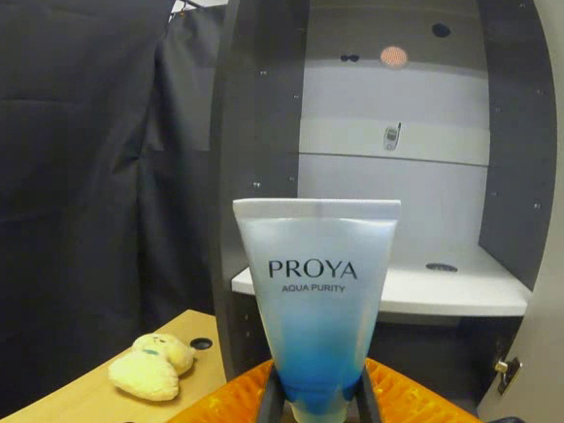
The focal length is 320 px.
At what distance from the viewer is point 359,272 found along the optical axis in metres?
0.088

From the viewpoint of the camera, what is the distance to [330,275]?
0.088 meters

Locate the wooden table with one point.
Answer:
(83,412)

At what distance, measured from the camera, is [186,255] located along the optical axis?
35.13 inches

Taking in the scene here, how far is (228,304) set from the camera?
325 millimetres

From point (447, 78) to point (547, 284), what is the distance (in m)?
0.439

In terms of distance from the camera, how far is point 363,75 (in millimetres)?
511

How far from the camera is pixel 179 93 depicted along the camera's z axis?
0.923 metres

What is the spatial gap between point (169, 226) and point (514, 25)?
3.192 ft

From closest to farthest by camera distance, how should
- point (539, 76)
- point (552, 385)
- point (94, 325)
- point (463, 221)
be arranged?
point (552, 385)
point (539, 76)
point (463, 221)
point (94, 325)

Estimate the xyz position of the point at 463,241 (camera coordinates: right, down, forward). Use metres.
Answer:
(0.317, 0.058, 0.493)

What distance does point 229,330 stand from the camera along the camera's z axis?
32.4cm

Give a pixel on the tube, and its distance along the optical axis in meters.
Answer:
(316, 301), 0.091 meters

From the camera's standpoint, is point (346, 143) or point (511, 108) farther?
point (346, 143)

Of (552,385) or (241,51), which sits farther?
(241,51)

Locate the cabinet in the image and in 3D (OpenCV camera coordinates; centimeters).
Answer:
(375,107), at (15.6, -21.0, 50.8)

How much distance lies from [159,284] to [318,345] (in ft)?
2.986

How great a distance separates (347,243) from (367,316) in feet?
0.103

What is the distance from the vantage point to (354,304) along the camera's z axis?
9.1 centimetres

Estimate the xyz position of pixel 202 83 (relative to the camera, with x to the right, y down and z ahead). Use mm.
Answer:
(-268, -471, 934)

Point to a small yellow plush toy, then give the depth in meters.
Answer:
(151, 366), 0.444 meters
